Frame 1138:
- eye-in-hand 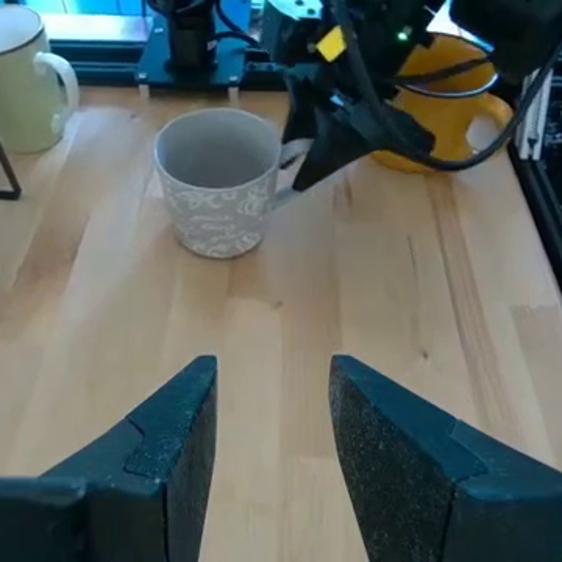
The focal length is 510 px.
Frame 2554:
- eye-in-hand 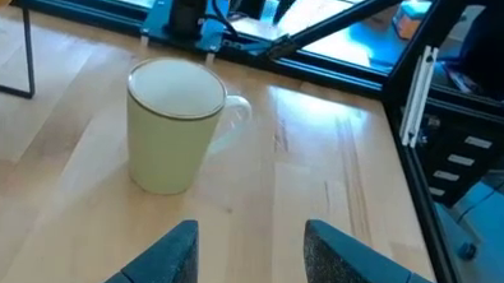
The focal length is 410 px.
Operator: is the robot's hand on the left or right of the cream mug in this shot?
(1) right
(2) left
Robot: 1
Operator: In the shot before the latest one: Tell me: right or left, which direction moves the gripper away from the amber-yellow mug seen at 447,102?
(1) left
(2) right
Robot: 1
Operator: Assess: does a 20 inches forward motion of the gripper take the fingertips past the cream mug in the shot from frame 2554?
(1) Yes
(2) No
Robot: 1
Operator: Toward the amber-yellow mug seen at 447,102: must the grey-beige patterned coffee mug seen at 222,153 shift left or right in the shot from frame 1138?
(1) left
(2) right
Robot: 2
